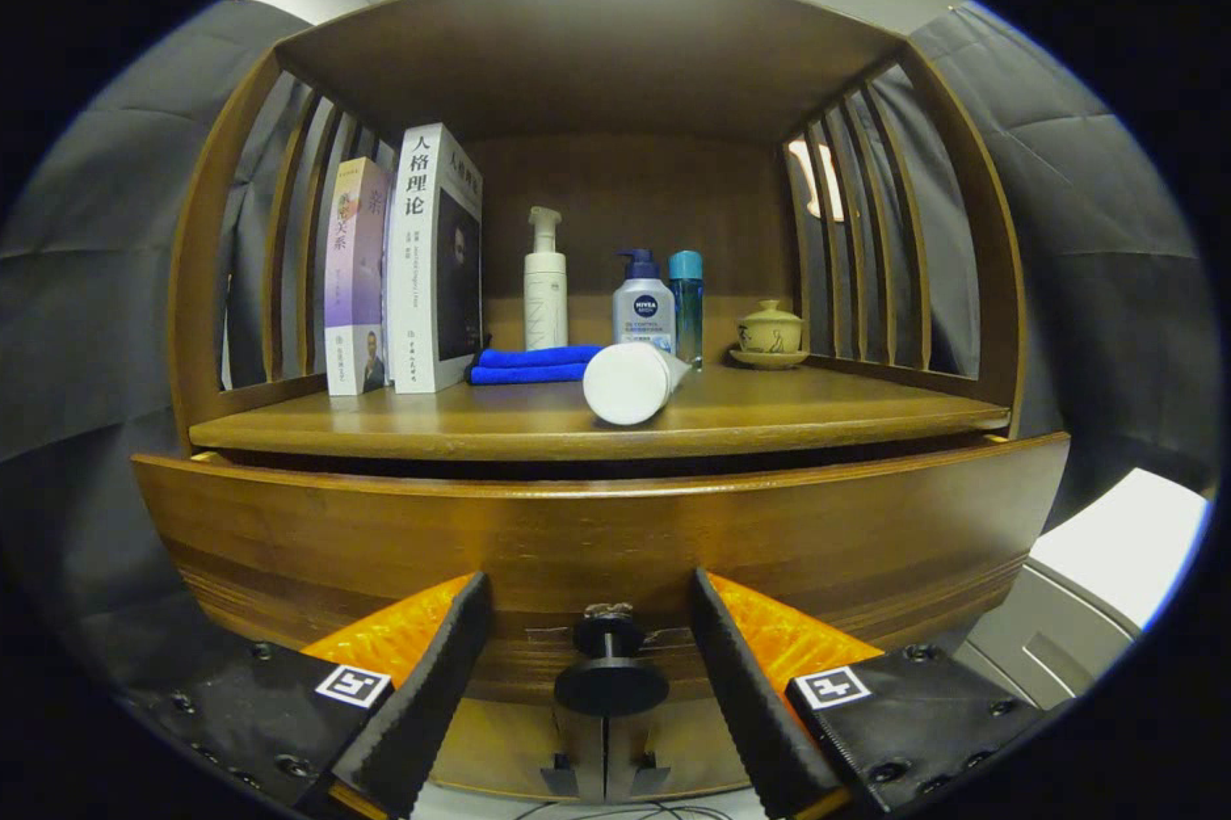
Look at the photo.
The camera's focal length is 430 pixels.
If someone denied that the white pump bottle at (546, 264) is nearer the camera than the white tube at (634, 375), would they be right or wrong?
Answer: Right.
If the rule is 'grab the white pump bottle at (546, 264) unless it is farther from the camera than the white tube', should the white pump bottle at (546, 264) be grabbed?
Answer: No.
